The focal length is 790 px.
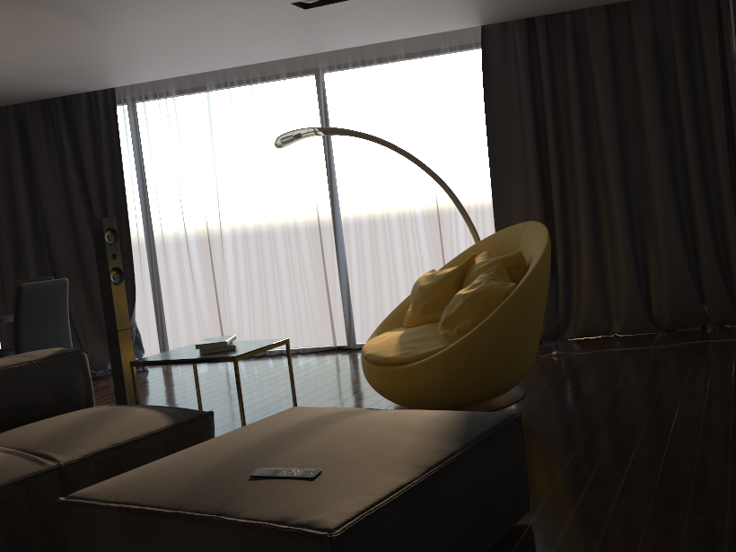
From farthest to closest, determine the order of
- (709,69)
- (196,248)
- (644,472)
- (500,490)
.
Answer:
(196,248) > (709,69) > (644,472) > (500,490)

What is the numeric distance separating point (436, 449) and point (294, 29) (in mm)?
3990

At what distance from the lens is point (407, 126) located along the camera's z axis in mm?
6712

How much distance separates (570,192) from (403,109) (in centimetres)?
162

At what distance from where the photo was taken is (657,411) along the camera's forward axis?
382 cm

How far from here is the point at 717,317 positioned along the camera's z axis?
18.9 ft

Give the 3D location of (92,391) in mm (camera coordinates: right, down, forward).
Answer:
(-1273, 539, 3919)

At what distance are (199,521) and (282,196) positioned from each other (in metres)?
5.21

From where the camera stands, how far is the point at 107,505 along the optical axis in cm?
237

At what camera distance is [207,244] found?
7501 millimetres

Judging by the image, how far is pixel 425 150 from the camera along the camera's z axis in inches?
263

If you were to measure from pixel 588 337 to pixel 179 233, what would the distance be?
12.6 feet

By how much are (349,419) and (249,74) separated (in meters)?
5.06

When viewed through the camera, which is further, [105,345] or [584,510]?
[105,345]

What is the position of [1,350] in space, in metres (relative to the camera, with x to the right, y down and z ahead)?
(-2.56, 0.52, 6.00)

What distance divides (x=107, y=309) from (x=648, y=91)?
3.94 m

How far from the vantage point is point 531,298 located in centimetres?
401

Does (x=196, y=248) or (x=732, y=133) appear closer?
(x=732, y=133)

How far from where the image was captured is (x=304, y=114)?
23.1 ft

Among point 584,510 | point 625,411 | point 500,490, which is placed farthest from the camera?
point 625,411

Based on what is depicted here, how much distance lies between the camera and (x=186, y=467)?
2.50m

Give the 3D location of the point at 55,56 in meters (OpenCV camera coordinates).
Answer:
(-2.18, -1.54, 5.89)

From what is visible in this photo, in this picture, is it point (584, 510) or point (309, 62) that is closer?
point (584, 510)
